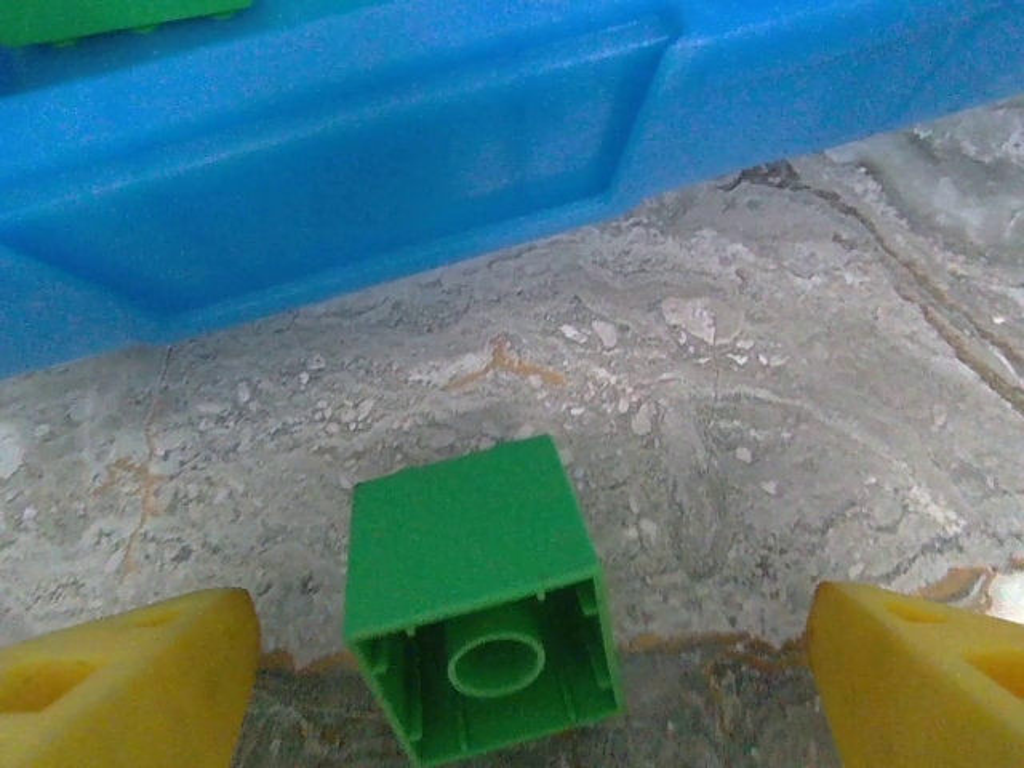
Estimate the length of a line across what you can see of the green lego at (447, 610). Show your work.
Physical size ≈ 3.1 cm
Opposite edges: (344, 638), (600, 570)
Size in pixels = √((600 - 344)² + (638 - 570)²) = 265 px
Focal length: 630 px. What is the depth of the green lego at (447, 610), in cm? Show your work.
Depth = focal length · physical size / size in pixels = 630 · 3.1 / 265 = 7.4 cm
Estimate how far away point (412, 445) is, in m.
0.109
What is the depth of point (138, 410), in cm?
11.1
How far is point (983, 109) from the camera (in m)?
0.123
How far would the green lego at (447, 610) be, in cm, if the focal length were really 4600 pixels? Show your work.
Depth = focal length · physical size / size in pixels = 4600 · 3.1 / 265 = 53.8 cm
